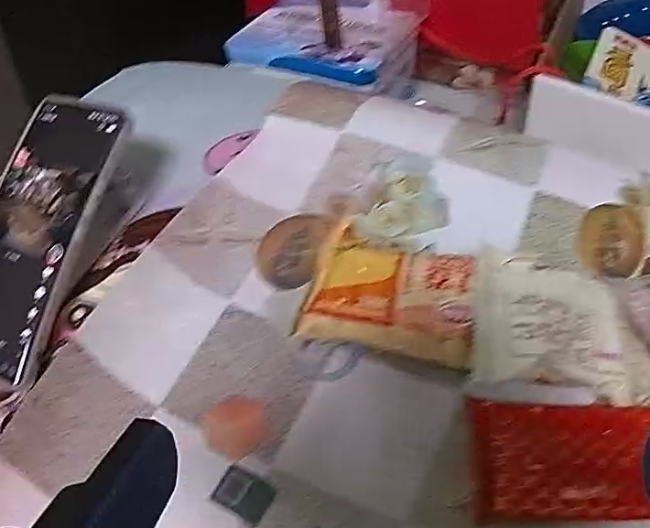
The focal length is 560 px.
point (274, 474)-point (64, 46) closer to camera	point (274, 474)
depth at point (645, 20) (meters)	0.46
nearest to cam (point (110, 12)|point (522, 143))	point (522, 143)
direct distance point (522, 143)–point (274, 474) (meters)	0.24
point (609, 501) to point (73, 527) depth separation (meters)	0.12
